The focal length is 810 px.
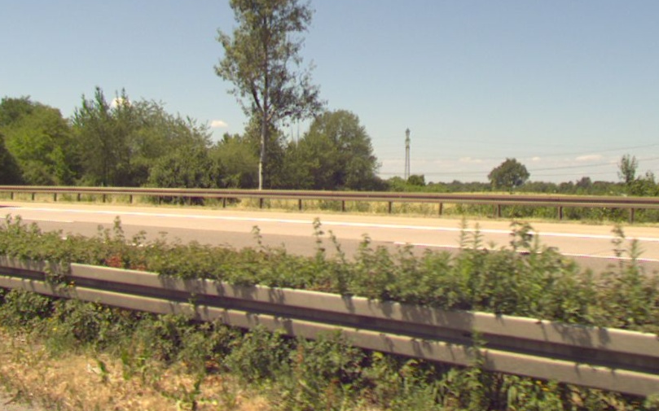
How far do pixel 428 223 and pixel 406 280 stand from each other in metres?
12.4

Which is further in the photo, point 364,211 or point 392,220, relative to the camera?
point 364,211

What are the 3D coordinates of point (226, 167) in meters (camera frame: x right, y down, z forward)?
(-4.93, -1.79, 38.44)

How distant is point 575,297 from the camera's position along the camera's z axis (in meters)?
10.2

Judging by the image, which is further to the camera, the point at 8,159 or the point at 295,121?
the point at 295,121

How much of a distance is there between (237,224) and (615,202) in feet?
35.7

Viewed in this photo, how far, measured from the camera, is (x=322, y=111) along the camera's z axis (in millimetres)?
37185

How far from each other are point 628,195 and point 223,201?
1530 centimetres

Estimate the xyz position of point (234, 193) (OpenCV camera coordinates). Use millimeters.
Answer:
(-4460, -563, 37948)

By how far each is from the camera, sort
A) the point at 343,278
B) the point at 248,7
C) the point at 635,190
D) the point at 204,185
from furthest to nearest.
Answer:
1. the point at 204,185
2. the point at 248,7
3. the point at 635,190
4. the point at 343,278

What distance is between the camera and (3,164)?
33262mm

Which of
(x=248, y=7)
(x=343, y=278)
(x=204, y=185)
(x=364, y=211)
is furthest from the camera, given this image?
(x=204, y=185)

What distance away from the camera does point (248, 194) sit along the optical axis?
3089 centimetres

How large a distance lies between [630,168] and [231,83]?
55.3 ft

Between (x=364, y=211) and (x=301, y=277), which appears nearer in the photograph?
(x=301, y=277)

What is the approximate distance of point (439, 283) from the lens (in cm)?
1137

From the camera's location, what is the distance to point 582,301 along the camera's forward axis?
9.66 metres

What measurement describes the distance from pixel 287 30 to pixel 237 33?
2.65 m

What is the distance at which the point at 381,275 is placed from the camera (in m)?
12.4

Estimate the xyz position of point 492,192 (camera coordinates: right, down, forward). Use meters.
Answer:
(5.54, -0.46, 27.85)

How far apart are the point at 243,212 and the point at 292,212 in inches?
78.4

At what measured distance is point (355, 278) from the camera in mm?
11898

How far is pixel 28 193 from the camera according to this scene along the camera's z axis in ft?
133
